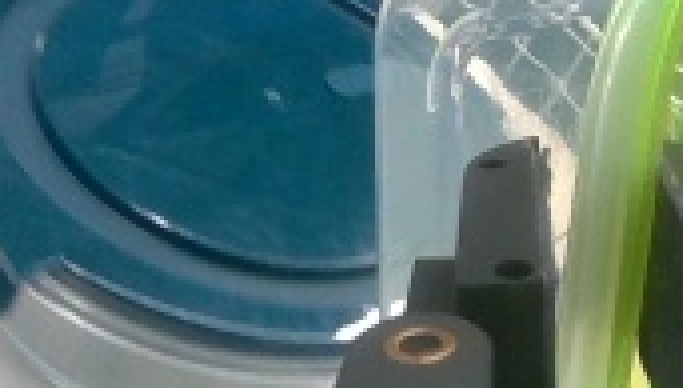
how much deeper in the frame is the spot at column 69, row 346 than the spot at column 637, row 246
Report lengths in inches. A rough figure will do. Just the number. 3
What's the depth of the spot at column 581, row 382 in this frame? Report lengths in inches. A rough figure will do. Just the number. 4
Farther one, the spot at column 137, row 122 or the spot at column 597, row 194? spot at column 137, row 122
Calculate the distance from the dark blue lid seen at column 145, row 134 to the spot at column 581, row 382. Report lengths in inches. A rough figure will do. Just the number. 5
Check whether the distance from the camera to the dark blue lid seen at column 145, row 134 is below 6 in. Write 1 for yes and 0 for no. 0
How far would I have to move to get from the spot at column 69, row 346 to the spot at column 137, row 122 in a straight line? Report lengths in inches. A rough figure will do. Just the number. 2
